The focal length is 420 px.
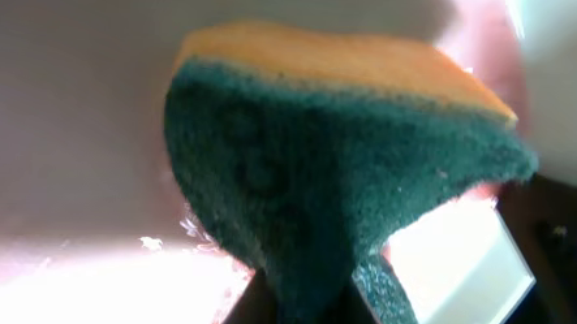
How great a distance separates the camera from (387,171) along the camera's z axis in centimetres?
7.5

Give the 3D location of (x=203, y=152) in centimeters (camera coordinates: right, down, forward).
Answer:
(-1.5, -0.2, 7.7)

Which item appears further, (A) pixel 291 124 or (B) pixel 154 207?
(B) pixel 154 207

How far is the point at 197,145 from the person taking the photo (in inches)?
3.03

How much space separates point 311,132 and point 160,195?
0.041 m

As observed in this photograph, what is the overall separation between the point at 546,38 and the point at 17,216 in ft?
0.400

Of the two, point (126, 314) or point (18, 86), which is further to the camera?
point (126, 314)

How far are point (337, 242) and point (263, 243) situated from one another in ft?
0.044

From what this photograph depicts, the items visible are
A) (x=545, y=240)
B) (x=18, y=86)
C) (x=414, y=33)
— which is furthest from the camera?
(x=545, y=240)

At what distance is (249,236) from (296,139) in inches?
0.82

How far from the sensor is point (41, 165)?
0.078 meters

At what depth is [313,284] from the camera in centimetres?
8.0

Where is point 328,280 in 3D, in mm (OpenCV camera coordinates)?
(8, 22, 80)

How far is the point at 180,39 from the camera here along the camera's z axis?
0.247 feet

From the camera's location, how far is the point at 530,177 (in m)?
0.119

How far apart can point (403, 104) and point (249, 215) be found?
0.110 ft

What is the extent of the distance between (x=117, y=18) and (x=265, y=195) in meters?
0.038

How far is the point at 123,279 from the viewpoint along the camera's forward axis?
4.02 inches

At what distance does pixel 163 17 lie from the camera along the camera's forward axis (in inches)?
2.84

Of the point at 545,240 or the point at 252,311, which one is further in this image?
the point at 545,240

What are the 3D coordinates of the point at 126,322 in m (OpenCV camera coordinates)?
(-0.040, 0.040, 0.109)

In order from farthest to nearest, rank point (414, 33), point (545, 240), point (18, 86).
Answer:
point (545, 240) > point (414, 33) > point (18, 86)

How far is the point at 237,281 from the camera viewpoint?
4.46 inches
